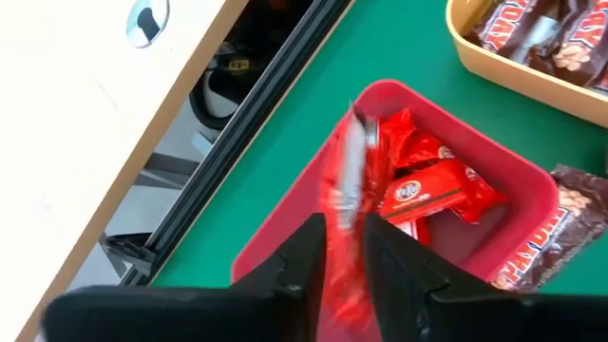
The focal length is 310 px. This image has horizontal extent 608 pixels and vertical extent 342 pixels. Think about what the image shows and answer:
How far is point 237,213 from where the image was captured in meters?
0.32

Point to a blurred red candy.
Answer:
[344,180]

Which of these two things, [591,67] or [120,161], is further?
[120,161]

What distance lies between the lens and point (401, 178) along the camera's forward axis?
0.23 m

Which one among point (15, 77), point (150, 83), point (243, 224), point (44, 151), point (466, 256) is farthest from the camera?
point (15, 77)

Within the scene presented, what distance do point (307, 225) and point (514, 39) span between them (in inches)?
8.36

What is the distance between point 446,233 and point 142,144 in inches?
13.40

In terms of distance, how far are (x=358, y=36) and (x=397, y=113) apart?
101mm

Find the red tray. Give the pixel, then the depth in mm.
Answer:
(532, 180), 170 mm

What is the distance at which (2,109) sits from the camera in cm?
51.2

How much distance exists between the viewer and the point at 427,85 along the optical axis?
0.25 m

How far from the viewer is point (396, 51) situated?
0.27 metres

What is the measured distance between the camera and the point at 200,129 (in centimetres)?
136.1

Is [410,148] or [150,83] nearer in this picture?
[410,148]

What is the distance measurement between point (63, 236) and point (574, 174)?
54.0cm

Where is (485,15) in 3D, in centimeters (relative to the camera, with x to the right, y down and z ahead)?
(12.7, -11.2, 21.5)

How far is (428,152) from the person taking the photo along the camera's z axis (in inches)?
8.74

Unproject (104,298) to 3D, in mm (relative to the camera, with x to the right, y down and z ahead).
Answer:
(-24, 15, 36)

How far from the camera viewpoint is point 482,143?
179 mm
